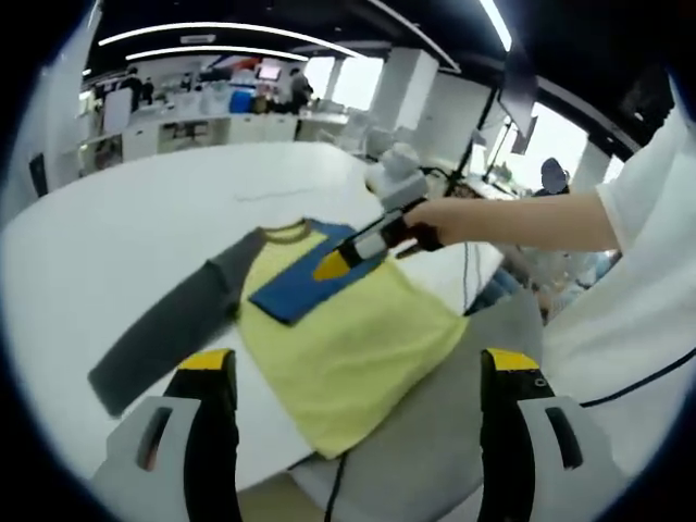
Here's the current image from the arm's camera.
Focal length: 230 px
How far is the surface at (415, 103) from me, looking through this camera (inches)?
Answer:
Its depth is about 149.3in.
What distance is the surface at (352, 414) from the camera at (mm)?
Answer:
Somewhere near 241mm.
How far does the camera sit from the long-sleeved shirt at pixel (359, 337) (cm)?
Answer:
34.4cm, roughly.
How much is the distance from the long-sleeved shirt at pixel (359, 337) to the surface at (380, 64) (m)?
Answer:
The distance is about 6.039m.
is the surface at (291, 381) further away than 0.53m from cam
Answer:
nope
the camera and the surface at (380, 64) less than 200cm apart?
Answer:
nope
